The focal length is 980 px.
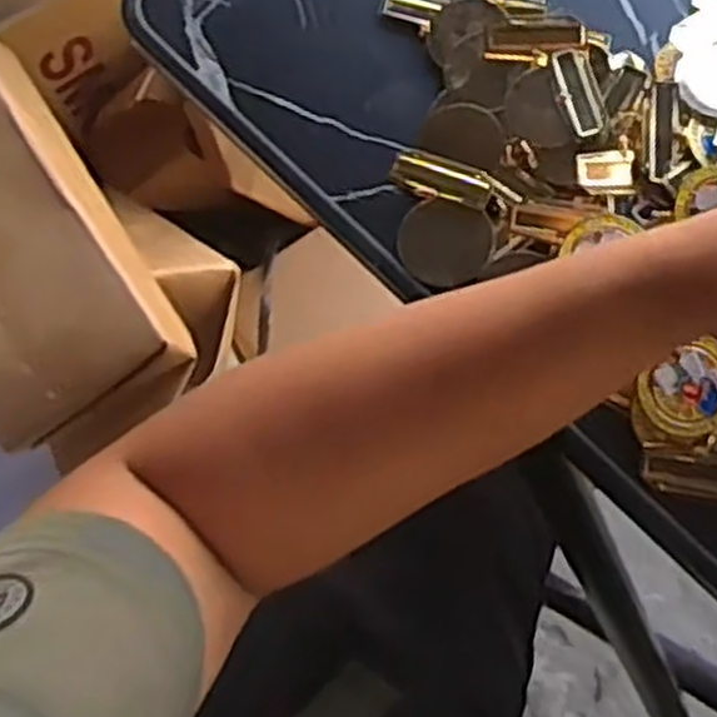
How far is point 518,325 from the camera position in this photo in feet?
1.033

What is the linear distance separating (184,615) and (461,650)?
276 millimetres

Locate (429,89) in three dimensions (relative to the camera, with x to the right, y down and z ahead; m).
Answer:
(0.030, -0.115, 0.410)

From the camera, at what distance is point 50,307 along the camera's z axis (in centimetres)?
66.8

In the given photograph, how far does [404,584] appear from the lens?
561mm

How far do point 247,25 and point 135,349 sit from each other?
0.893 feet

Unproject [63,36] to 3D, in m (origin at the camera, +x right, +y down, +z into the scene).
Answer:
(-0.241, -0.269, 0.839)

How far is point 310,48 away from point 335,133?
4.4 centimetres

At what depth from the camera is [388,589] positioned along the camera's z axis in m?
0.560

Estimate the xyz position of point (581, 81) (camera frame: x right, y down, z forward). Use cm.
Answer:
(9.1, -11.4, 38.6)

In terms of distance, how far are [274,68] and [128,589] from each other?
0.216 meters

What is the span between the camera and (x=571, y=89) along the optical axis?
38.5 centimetres

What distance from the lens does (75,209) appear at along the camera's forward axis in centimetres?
67.9

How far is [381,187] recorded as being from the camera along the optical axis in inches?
15.92

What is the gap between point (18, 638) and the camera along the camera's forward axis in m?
0.298

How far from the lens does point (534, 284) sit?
312 millimetres

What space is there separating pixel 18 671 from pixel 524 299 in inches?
6.55

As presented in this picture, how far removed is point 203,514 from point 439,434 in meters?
0.083
